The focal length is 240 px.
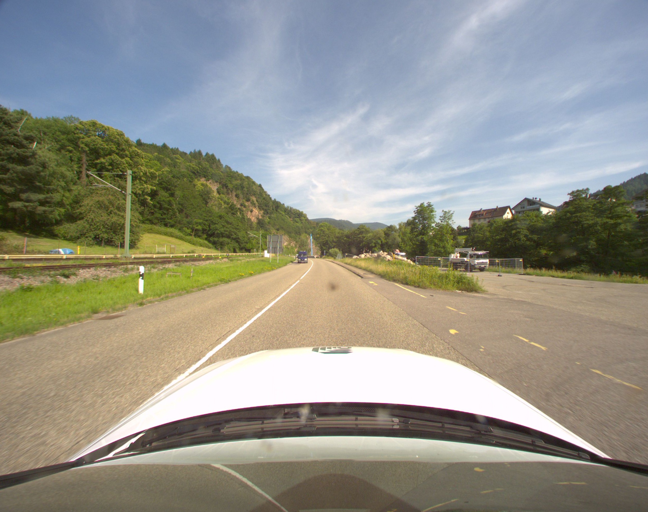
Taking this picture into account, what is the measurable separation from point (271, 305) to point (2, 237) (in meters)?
31.8

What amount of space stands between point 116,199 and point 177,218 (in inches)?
1486

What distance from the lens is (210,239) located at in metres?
79.3

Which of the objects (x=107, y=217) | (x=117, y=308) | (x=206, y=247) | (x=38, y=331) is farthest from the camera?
(x=206, y=247)

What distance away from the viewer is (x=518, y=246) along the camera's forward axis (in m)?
77.9

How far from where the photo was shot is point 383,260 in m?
26.1

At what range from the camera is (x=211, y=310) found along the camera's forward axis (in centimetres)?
725

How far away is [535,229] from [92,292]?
9859 centimetres

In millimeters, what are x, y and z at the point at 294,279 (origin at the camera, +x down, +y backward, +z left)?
(1655, -16472, 2297)

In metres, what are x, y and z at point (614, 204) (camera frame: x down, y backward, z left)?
(-11.39, -56.31, -66.52)

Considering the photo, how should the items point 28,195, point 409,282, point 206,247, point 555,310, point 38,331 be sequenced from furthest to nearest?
point 206,247 > point 28,195 > point 409,282 > point 555,310 > point 38,331

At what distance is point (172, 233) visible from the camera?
2881 inches

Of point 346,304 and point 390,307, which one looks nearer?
point 390,307

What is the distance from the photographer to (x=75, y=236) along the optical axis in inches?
1523

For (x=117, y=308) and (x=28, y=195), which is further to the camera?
(x=28, y=195)

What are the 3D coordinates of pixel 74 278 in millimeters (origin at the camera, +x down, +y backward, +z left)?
(1064, -10847, 11366)

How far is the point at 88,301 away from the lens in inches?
274

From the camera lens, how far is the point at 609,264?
182 ft

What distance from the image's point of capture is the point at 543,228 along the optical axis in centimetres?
7290

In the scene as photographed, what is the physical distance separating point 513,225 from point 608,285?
68965 mm

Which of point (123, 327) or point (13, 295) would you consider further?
point (13, 295)

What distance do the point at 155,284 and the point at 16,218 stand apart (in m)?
48.7

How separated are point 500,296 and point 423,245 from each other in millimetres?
48742
